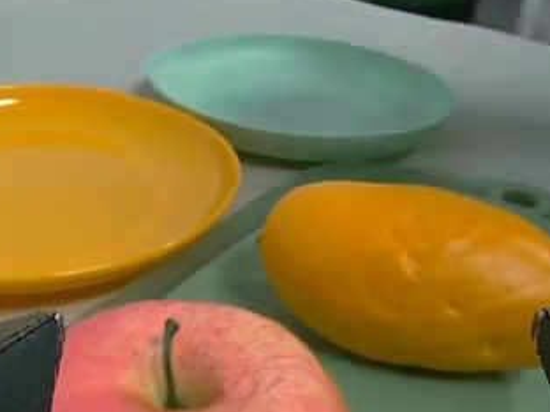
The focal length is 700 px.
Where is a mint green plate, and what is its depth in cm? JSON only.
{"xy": [302, 99], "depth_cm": 46.9}
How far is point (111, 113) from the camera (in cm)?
39.1
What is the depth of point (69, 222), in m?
0.307
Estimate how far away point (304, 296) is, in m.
0.225
